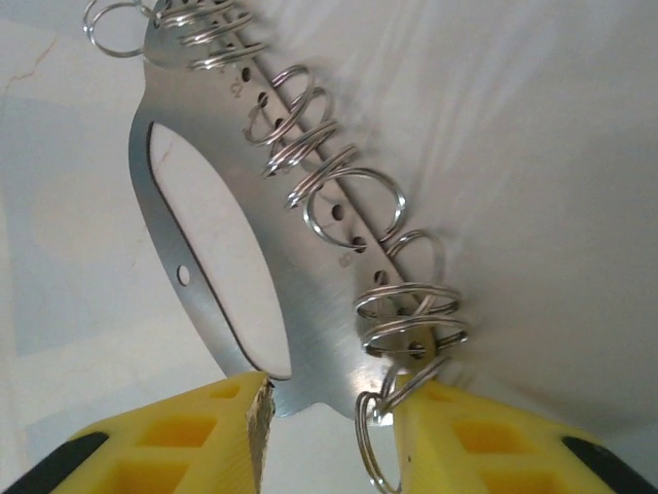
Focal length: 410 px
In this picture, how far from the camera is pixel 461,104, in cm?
roughly 8.5 cm
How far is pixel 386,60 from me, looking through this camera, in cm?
roughly 9.4 cm
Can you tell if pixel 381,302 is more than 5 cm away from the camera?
yes
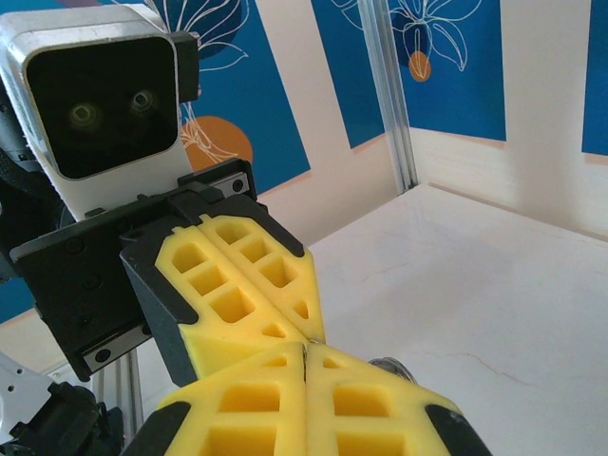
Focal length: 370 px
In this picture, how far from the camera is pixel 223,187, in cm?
roughly 16.9 cm
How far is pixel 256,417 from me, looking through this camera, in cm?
roughly 6.0 cm
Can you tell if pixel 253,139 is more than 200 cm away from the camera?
no
